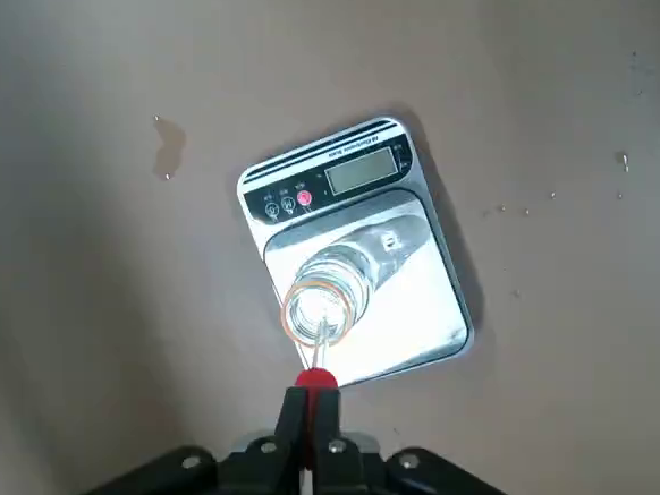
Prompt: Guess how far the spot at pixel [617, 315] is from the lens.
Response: About 14.0 in.

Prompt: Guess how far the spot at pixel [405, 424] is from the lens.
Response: About 15.9 in.

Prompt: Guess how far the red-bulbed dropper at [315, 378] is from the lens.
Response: About 6.3 in.

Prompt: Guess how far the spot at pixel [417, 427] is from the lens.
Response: About 15.9 in.

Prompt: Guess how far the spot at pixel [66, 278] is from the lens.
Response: About 17.1 in.

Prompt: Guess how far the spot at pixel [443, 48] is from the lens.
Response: About 13.4 in.

